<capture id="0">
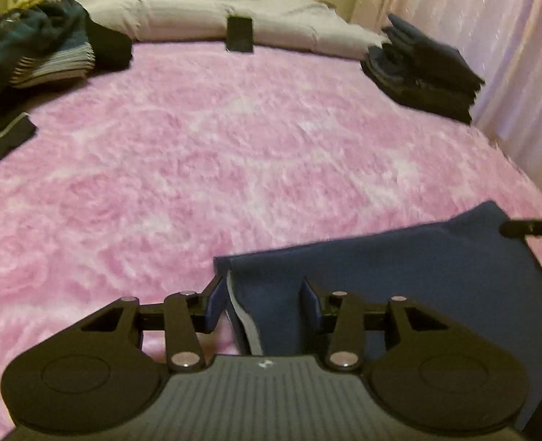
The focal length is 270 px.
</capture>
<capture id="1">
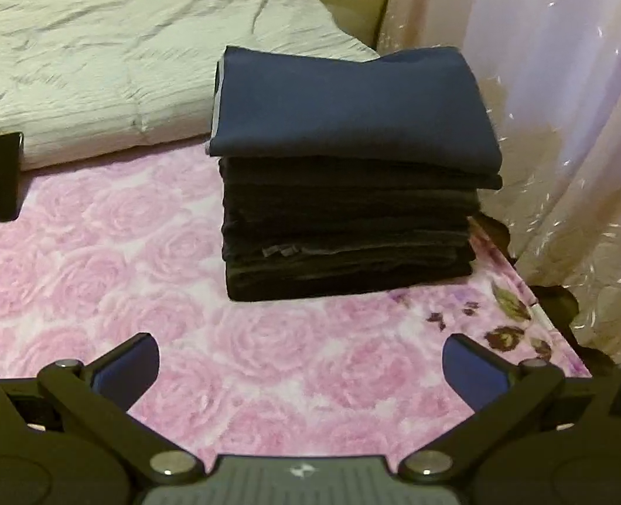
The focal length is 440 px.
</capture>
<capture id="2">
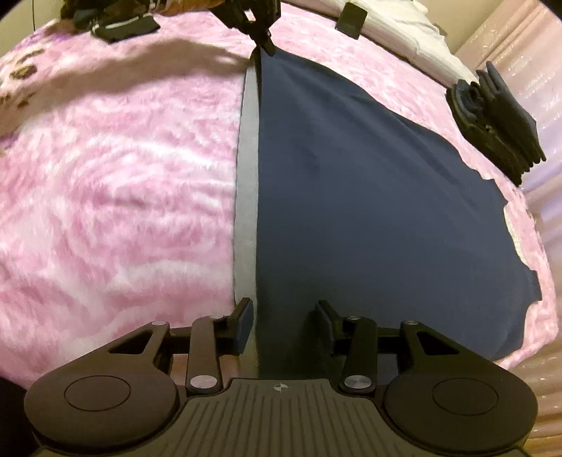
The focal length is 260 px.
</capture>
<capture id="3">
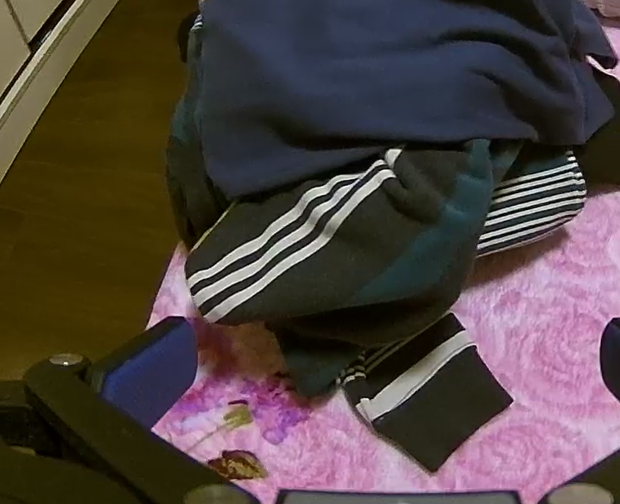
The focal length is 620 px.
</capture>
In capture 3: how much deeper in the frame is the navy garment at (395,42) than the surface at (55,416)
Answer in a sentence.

The navy garment at (395,42) sits 35 centimeters further back.

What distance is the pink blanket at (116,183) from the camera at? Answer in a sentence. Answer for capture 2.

The camera is 15 centimeters from the pink blanket at (116,183).

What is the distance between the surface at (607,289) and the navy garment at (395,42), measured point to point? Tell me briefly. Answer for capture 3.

About 29 centimeters.

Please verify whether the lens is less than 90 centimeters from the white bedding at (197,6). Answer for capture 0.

yes

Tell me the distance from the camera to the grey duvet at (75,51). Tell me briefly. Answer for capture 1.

Close to 80 centimeters.

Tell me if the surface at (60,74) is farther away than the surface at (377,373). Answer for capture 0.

yes

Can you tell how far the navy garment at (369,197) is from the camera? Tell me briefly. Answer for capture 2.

23 centimeters from the camera.

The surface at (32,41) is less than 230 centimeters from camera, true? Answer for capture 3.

yes

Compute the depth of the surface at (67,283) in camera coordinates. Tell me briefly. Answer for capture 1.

Roughly 57 centimeters from the viewpoint.

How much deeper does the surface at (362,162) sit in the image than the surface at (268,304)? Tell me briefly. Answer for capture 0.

19 centimeters.

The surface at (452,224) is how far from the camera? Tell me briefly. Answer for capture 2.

28 centimeters from the camera.

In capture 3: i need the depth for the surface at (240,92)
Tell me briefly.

Maybe 47 centimeters.

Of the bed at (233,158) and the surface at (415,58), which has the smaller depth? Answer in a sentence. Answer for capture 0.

The bed at (233,158) is closer.

